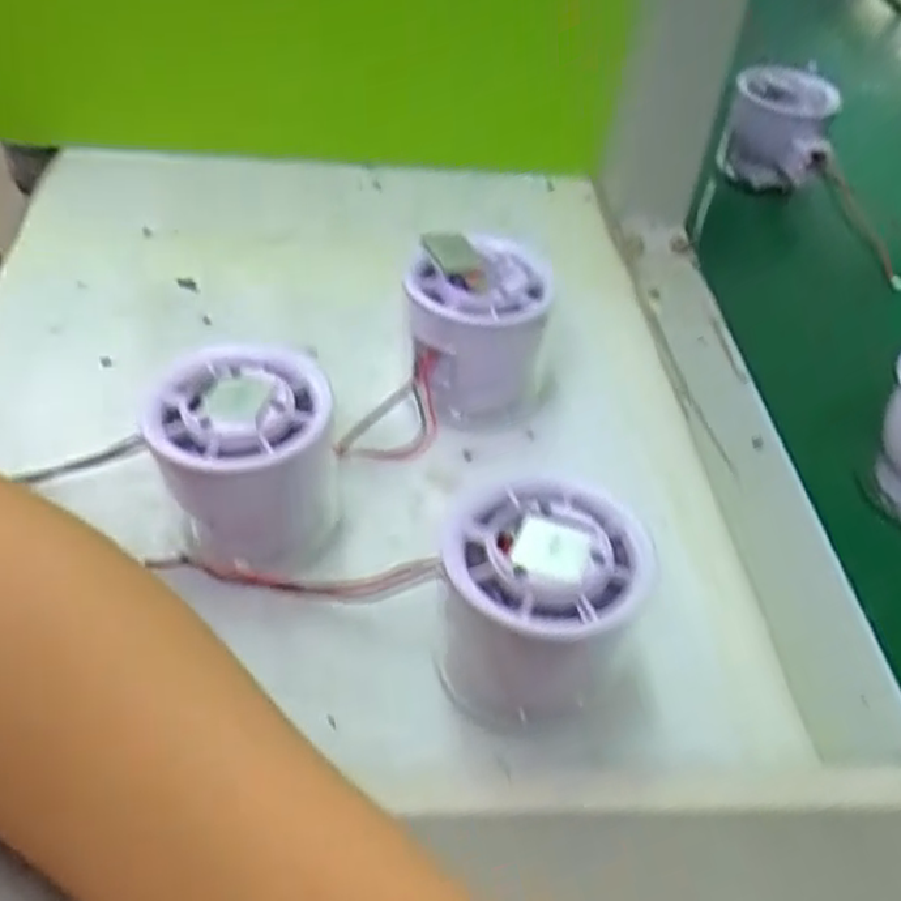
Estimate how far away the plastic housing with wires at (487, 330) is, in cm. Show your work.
Opposite edges: (477, 233), (477, 427)
Physical size ≈ 7.5 cm
Size in the image = 427 - 233 = 194 px
Focal length ≈ 960 px
Depth = focal length × physical size / size in the image = 960 × 7.5 / 194 = 37.1 cm
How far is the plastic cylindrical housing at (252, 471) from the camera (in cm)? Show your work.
Opposite edges: (247, 344), (249, 567)
Physical size ≈ 7.2 cm
Size in the image = √((249 - 247)² + (567 - 344)²) = 223 px
Depth = focal length × physical size / size in the image = 960 × 7.2 / 223 = 31.0 cm
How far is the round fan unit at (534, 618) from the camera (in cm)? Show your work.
Opposite edges: (546, 478), (546, 721)
Physical size ≈ 7.0 cm
Size in the image = 721 - 478 = 243 px
Depth = focal length × physical size / size in the image = 960 × 7.0 / 243 = 27.7 cm
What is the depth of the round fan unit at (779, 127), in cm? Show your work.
Opposite edges: (791, 67), (759, 191)
Physical size ≈ 7.5 cm
Size in the image = √((791 - 759)² + (191 - 67)²) = 128 px
Depth = focal length × physical size / size in the image = 960 × 7.5 / 128 = 56.2 cm
